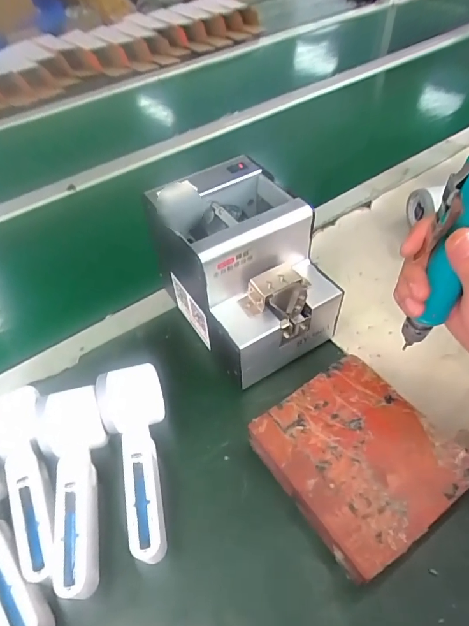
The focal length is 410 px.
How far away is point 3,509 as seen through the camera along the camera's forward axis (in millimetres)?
336

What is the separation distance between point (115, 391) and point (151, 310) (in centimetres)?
14.6

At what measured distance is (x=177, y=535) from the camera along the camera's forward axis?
0.337 m

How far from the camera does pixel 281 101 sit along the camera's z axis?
0.838m

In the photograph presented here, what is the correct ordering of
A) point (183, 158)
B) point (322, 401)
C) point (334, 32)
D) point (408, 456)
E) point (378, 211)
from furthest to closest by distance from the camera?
point (334, 32), point (183, 158), point (378, 211), point (322, 401), point (408, 456)

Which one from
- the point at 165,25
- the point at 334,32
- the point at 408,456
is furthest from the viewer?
the point at 334,32

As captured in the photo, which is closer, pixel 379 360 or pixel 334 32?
pixel 379 360

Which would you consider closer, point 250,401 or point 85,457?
point 85,457

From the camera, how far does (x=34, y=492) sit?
336 mm

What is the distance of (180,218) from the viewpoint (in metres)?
0.430

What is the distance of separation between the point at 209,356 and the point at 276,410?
10.8cm

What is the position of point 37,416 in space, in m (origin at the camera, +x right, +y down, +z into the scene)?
(-0.177, 0.093, 0.374)

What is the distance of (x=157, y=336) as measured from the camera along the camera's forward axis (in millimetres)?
469

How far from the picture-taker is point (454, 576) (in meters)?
0.316

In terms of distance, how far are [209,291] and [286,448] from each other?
15.2 centimetres

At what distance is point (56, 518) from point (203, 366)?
0.637 ft

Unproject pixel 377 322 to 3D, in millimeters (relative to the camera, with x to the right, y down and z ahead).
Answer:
(163, 11, 473)

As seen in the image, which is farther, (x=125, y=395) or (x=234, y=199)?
(x=234, y=199)

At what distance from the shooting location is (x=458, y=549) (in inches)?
12.93

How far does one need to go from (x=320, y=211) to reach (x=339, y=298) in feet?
0.834

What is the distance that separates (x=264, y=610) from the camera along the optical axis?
31.1 cm

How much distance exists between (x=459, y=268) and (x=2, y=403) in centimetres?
38.9

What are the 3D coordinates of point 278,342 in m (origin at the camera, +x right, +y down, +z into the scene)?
(0.041, 0.028, 0.394)
